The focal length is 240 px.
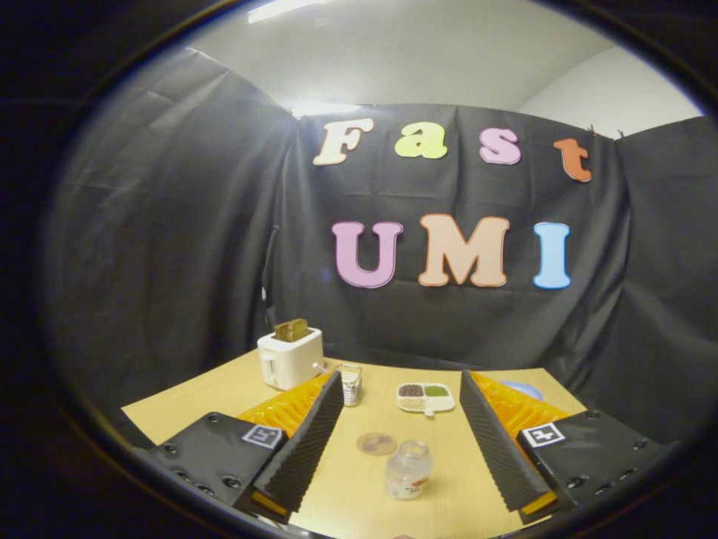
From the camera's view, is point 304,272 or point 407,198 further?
point 304,272

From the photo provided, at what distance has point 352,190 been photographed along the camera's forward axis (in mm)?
1032

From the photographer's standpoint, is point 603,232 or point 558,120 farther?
point 558,120

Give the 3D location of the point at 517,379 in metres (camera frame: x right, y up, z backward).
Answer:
(0.472, -0.396, -0.566)

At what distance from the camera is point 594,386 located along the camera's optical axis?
1.692 ft

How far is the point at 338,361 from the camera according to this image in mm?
806

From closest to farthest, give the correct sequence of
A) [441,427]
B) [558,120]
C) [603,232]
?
[441,427] < [603,232] < [558,120]

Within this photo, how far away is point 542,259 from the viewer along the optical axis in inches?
28.11

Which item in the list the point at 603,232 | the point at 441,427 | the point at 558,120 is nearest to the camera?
the point at 441,427

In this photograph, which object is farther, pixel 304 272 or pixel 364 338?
pixel 304 272

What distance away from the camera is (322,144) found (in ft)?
3.705

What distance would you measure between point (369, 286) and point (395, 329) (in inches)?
8.51

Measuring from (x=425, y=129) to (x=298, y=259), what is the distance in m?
0.910

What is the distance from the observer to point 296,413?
9.0cm

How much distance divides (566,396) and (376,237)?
36.68 inches

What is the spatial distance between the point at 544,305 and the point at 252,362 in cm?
108.2

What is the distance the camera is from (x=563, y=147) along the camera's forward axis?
0.705 m

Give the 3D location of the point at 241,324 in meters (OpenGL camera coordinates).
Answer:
(-0.525, -0.262, -0.968)

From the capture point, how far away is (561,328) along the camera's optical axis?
0.647 meters

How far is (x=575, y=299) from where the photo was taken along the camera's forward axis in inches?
24.66

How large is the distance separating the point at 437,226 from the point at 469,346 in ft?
1.759

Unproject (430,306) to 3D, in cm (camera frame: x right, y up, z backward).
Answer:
(26.1, -15.7, -86.8)

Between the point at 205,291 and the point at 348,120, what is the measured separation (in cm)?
115.3
